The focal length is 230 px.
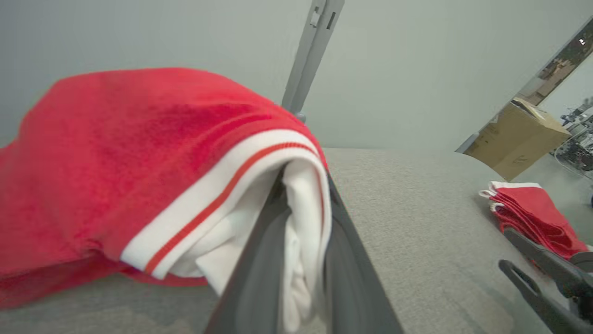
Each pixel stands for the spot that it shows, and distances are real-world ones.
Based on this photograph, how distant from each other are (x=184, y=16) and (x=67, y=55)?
16.5 centimetres

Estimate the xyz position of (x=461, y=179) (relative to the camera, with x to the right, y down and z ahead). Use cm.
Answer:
(32.6, 3.8, 43.8)

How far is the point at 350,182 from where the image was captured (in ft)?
0.938

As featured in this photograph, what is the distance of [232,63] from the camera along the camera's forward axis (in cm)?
42.6

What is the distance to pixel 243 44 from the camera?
1.354 feet

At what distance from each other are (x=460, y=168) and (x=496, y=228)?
0.535 ft

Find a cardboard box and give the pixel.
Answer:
(514, 144)

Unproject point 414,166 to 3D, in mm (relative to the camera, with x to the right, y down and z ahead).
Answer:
(205, 12, 389)

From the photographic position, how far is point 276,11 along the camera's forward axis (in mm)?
400

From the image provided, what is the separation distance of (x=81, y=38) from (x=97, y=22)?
0.099 feet

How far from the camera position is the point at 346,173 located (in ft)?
0.972

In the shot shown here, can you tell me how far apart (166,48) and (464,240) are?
0.515 m

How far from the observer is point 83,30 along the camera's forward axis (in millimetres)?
278

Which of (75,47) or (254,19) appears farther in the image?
(254,19)

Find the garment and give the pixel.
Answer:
(138,152)

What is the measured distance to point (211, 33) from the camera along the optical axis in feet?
1.212

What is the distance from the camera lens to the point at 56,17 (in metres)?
0.254
